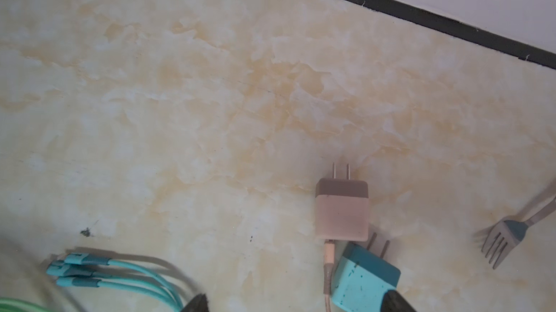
<question>If a scanner read this picture from top to bottom, which of the pink plug at (341, 213) or the teal plug at (364, 290) would get scanned first?</question>
<answer>the pink plug</answer>
<question>Suppose the lens faces south horizontally: is the teal plug at (364, 290) more to the west or east of the image centre?</question>
<answer>west</answer>
<question>To centre the teal plug at (364, 290) in the next shot, should the wrist yaw right or left?</question>
<answer>right</answer>
